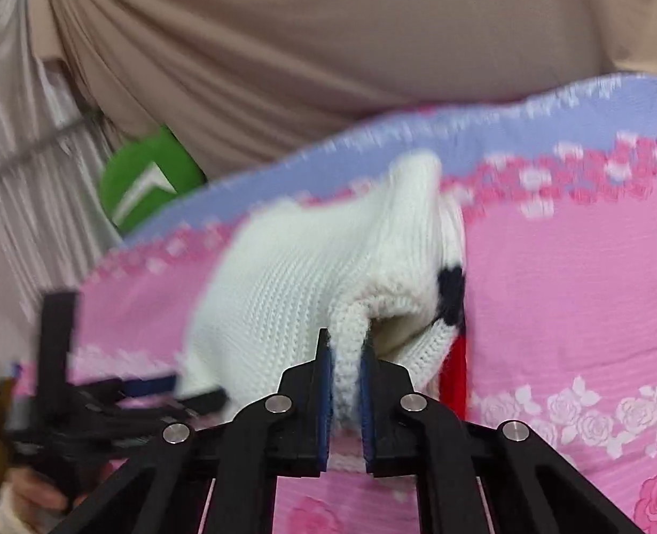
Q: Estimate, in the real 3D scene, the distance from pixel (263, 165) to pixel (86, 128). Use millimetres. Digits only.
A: 653
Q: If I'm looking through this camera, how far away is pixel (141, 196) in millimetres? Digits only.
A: 835
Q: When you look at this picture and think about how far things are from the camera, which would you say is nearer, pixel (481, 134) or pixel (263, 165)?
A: pixel (481, 134)
